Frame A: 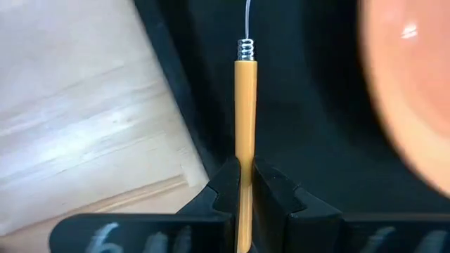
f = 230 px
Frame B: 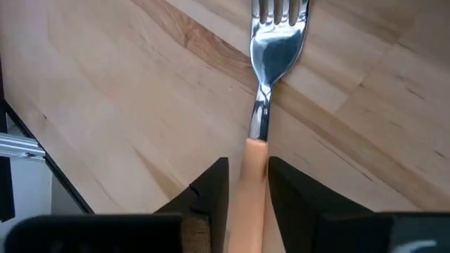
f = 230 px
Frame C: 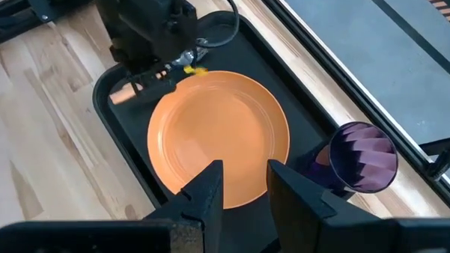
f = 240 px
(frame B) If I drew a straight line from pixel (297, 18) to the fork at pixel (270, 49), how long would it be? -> 16 millimetres.
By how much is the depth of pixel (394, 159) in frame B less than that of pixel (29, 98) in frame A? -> 48 millimetres.
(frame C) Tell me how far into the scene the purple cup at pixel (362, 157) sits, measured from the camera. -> 340 millimetres.
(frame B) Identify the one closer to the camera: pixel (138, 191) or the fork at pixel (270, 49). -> The fork at pixel (270, 49).
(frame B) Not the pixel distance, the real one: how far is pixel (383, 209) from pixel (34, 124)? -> 348 millimetres.
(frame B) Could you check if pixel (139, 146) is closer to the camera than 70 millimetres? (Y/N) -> N.
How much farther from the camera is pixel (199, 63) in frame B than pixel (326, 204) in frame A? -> 61 millimetres.
